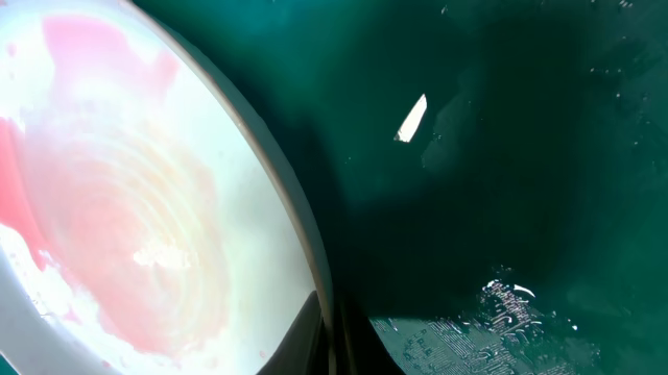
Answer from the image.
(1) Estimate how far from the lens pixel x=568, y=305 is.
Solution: 7.7 cm
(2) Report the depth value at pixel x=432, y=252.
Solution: 8.4 cm
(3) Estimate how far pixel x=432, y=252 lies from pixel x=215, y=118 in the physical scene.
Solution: 6.6 cm
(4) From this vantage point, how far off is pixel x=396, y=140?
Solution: 7.8 cm
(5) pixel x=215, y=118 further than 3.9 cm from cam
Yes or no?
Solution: yes
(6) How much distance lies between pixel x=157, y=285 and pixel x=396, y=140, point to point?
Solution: 10.2 cm
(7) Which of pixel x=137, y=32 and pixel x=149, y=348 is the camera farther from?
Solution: pixel x=149, y=348
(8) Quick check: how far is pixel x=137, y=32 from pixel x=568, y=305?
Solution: 12.8 cm
